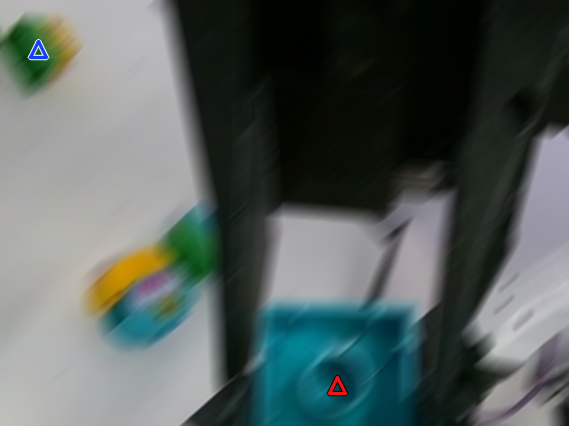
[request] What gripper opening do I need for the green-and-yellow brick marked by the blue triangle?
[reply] 0.050 meters
